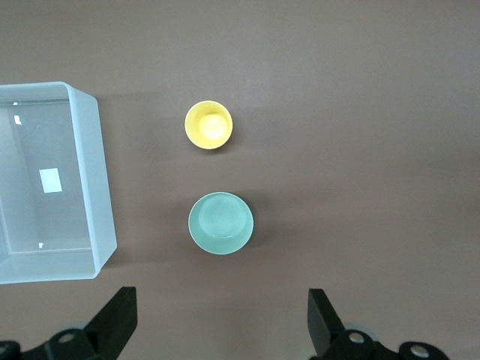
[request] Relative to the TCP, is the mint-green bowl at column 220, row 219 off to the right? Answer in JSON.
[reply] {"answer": false}
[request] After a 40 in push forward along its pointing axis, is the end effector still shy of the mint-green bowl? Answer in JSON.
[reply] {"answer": false}
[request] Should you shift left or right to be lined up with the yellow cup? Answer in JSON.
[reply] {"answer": "left"}
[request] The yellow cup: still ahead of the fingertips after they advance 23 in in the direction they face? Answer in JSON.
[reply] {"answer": false}
